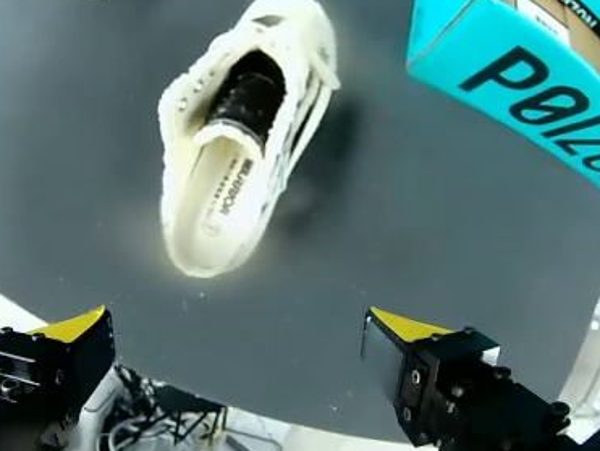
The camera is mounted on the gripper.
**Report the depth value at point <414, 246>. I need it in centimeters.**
32.1 centimeters

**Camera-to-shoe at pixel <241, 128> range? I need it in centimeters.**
21.5 centimeters

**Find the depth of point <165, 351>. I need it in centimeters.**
30.6 centimeters

